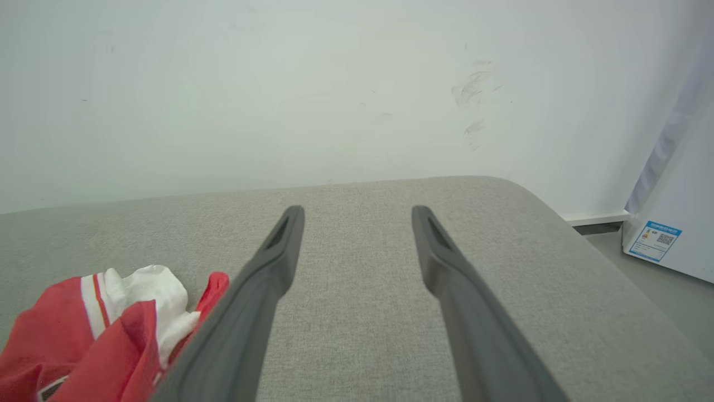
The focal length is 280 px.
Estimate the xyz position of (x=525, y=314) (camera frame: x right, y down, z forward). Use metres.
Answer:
(0.155, 0.107, 0.242)

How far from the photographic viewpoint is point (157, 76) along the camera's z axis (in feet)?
1.779

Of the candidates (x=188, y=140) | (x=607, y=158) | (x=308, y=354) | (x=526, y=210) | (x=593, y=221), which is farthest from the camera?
(x=593, y=221)

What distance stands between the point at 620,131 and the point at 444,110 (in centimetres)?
47.3

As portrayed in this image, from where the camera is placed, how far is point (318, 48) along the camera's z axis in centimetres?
53.6

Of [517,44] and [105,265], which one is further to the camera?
[517,44]

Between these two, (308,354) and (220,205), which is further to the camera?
(220,205)

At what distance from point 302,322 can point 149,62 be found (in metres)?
0.603

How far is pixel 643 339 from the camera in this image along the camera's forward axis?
216 mm

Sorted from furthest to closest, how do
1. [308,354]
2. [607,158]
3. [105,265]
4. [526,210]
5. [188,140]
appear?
[607,158]
[188,140]
[526,210]
[105,265]
[308,354]

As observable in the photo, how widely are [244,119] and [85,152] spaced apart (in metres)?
0.402

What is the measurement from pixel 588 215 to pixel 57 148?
142.8cm

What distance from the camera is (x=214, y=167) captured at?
0.650 m

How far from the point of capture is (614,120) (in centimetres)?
63.9

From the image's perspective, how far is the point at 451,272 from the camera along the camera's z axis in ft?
0.249

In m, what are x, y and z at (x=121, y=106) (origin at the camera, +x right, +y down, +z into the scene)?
(-0.507, -0.197, 0.568)

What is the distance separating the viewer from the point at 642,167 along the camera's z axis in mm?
714

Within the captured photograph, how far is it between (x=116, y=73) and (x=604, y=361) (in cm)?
85.8

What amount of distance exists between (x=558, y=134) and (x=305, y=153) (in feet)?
2.036

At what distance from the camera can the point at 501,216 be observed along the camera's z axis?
14.73 inches

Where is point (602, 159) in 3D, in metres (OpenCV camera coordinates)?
(0.658, -0.100, 0.696)

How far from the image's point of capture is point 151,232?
14.67 inches

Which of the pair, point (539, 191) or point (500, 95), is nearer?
point (500, 95)
